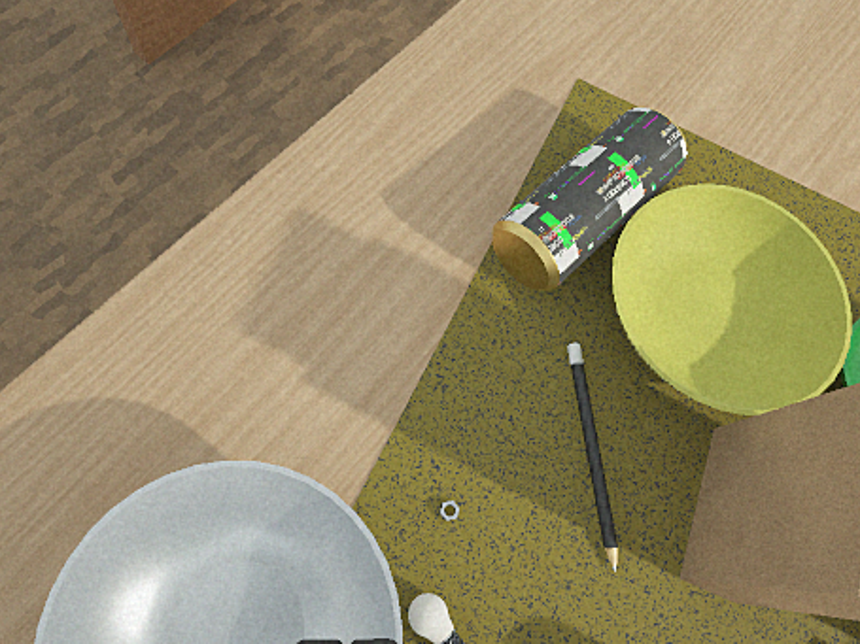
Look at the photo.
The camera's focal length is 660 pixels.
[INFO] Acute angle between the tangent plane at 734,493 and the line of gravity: 0 degrees
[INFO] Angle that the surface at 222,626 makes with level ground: 0 degrees
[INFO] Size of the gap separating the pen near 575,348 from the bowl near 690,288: 0.03 m
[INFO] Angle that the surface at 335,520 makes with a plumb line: 27 degrees
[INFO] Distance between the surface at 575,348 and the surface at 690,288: 0.09 m
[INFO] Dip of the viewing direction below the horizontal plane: 70 degrees
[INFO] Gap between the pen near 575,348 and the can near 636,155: 0.04 m
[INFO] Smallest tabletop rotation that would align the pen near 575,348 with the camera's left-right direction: 84 degrees
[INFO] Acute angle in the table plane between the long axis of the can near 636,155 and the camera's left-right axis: 44 degrees
